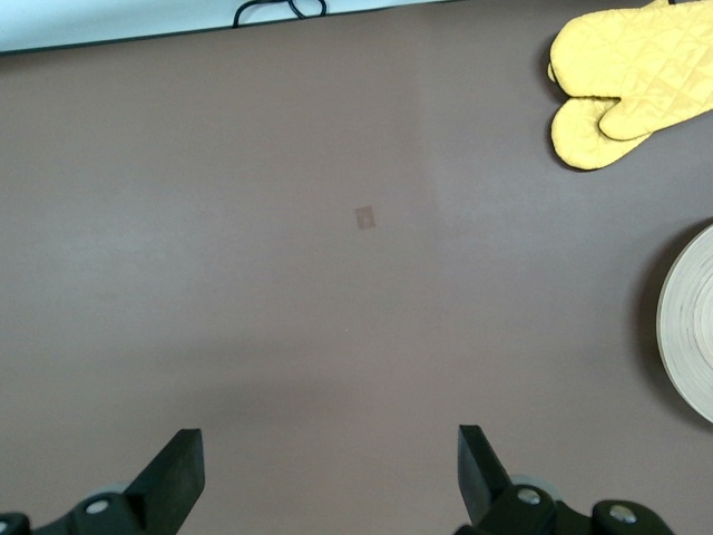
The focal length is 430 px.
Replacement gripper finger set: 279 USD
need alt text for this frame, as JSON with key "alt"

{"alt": "Wrist camera view of a grey-brown surface with yellow oven mitts, a round off-white item at the right edge and two black gripper fingers at the bottom"}

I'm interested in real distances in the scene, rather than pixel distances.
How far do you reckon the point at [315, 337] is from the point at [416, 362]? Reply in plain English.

14.3 centimetres

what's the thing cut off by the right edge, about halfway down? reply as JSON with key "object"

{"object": "round off-white item with concentric rings, partly out of frame"}

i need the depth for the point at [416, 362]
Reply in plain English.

59.3 centimetres.

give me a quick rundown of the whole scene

A mostly bare grey-brown surface, with yellow quilted oven mitts at the top right and a round off-white ringed item cut off at the right edge. A pale strip with a black cord on it runs along the top left. Two dark gripper fingers poke in from the bottom.

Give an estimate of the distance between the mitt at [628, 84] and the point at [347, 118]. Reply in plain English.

Roughly 36.6 centimetres.

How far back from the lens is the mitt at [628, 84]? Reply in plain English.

Its depth is about 54.7 centimetres.

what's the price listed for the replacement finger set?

279 USD

